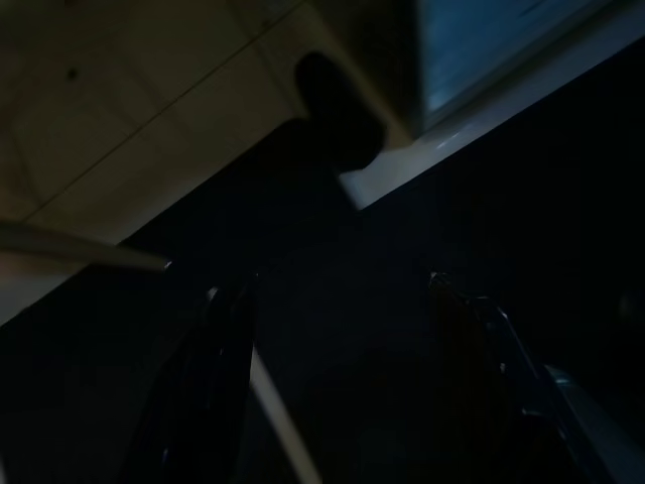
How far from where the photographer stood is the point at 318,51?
0.699 meters

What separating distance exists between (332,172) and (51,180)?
0.622 m

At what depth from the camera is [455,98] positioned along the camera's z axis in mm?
578

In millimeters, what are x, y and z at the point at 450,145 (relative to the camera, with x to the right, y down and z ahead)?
(192, -145, 633)

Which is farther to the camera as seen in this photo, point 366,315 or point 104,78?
point 104,78

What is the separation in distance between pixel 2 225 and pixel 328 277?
450 mm

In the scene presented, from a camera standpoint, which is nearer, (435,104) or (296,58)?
(435,104)

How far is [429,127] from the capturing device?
2.042ft

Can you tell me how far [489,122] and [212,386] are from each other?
647 millimetres

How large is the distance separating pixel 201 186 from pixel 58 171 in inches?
14.25

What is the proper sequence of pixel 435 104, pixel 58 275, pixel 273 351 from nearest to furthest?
pixel 435 104
pixel 273 351
pixel 58 275

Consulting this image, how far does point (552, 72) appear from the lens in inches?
23.97

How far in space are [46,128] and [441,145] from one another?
0.831m

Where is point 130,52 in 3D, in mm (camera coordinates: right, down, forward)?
(-406, -388, 847)

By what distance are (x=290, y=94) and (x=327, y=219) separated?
0.232m

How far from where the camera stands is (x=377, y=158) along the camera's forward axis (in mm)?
661

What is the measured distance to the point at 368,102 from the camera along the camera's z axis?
67.1cm

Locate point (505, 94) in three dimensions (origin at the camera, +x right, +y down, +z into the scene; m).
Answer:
(0.272, -0.221, 0.621)

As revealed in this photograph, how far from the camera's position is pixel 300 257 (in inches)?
26.75

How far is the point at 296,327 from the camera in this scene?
26.51 inches

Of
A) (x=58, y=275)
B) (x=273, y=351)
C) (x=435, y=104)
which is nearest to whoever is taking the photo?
(x=435, y=104)

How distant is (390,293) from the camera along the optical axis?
25.09 inches
